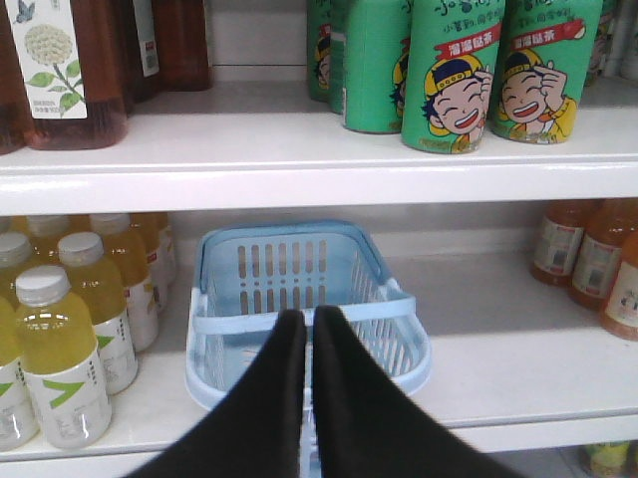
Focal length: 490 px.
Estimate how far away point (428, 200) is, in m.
0.381
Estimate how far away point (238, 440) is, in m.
0.065
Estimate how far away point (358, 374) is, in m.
0.085
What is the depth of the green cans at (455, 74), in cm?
36.6
